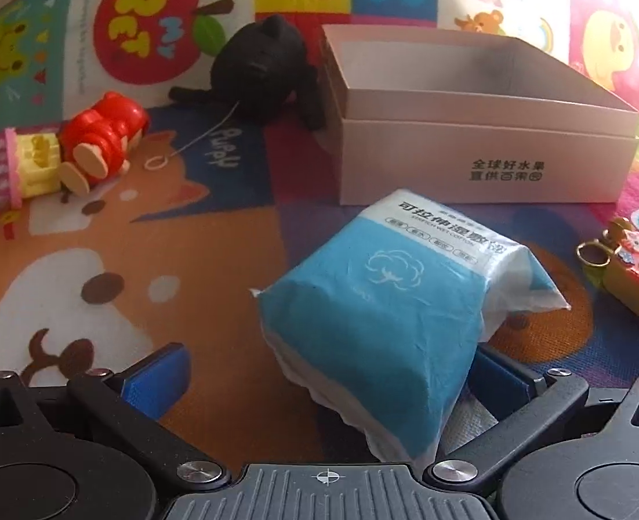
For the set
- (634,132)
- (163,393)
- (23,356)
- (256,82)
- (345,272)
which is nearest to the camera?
(163,393)

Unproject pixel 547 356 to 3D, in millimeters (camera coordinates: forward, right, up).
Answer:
(162, 96, -42)

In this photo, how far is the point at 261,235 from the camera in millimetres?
225

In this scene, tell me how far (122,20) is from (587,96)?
42.6 centimetres

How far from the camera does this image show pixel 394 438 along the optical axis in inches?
4.49

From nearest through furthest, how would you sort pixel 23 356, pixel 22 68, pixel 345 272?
pixel 345 272
pixel 23 356
pixel 22 68

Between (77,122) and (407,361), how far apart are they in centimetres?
24.7

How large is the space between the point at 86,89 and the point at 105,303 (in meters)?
0.29

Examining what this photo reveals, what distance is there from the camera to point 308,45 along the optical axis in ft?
1.30

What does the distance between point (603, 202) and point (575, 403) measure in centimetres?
23.4

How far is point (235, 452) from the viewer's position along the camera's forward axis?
0.443 ft

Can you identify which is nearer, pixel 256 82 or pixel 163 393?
pixel 163 393

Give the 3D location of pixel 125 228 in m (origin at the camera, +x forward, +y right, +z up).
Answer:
(0.230, -0.111, 0.017)

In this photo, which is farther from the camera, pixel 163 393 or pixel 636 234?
pixel 636 234

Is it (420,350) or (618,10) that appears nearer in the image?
(420,350)

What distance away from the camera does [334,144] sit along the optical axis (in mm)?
250

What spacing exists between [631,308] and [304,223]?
18.0cm

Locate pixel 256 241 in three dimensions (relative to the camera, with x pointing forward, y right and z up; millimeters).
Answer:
(221, -33, 10)

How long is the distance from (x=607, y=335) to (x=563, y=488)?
0.15 meters

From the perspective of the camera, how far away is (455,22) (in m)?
0.42

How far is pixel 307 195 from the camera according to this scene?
254 millimetres

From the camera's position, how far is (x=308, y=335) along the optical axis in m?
0.12

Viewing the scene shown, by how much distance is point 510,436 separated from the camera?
0.07 metres
